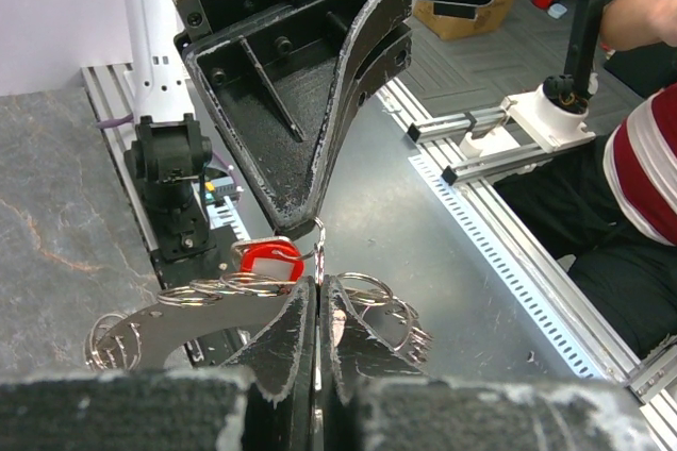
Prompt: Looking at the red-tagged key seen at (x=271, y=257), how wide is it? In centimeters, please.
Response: Around 1.3 cm

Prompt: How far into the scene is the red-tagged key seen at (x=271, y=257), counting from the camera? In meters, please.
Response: Around 0.159 m

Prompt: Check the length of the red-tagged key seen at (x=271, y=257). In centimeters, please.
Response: Around 2.1 cm

